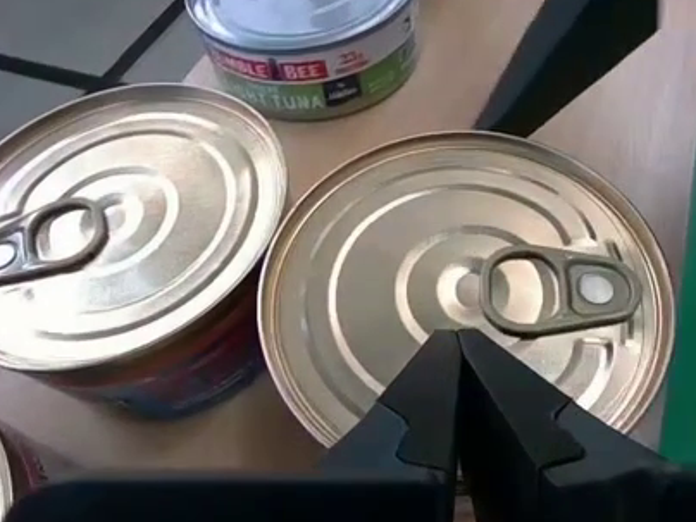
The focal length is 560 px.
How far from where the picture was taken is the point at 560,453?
5.8 cm

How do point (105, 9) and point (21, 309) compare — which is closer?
point (21, 309)

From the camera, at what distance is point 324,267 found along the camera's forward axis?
14.1cm

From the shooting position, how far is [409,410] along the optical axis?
71mm

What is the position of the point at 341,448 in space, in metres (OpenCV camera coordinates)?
(-0.001, 0.021, 0.063)

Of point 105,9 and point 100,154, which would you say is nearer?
point 100,154

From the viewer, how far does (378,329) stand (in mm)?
134

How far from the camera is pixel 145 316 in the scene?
14.7cm

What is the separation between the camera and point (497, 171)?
0.479 ft

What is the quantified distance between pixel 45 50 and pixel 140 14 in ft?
0.923

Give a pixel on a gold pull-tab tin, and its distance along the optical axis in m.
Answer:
(469, 298), 0.133 m

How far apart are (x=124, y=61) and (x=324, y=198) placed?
1.671 meters

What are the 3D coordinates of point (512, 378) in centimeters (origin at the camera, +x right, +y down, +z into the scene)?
(2.4, 1.7, 7.9)

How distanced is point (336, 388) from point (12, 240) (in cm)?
10.0

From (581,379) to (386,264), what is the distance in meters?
0.053

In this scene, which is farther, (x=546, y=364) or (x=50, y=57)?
(x=50, y=57)

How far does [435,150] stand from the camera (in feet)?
0.490

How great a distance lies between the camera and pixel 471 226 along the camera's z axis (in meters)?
0.140
